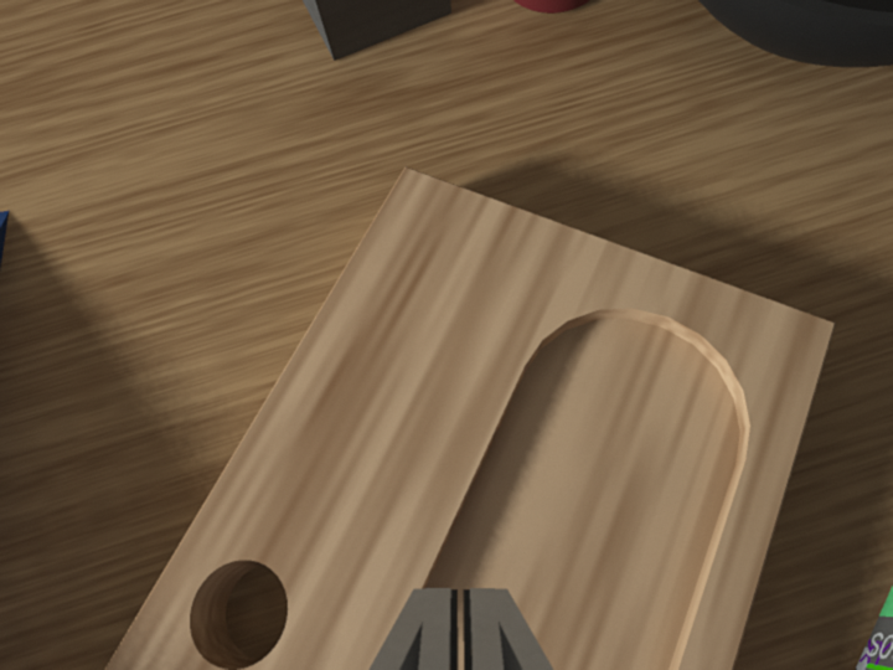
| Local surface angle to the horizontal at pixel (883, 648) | 90 degrees |
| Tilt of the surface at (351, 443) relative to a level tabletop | 0 degrees |
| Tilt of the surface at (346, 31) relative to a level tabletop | 90 degrees |
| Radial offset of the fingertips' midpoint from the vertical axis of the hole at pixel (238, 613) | 1.7 inches |
